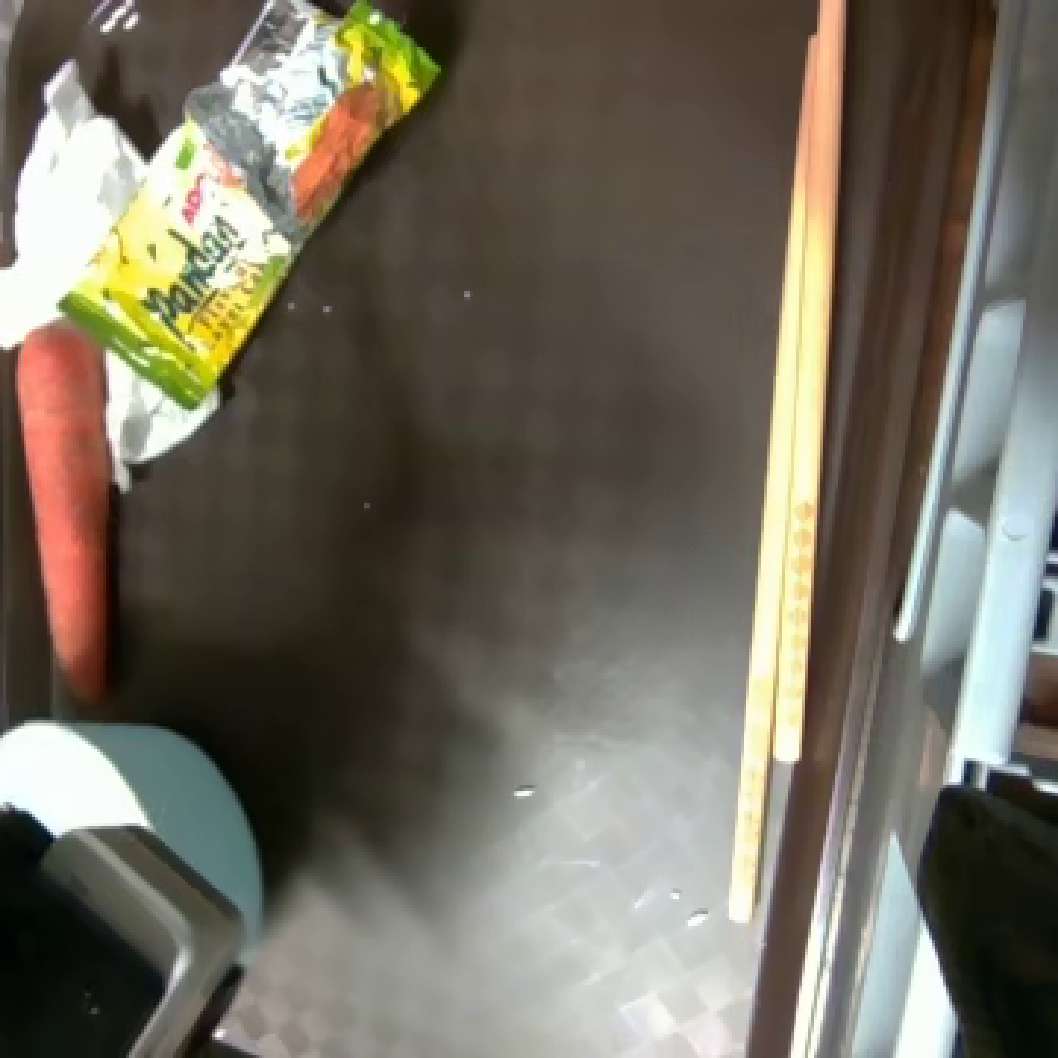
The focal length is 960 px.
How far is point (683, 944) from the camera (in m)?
0.283
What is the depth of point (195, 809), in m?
0.327
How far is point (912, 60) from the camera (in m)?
0.226
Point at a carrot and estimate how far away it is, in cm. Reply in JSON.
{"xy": [57, 362], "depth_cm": 32.1}
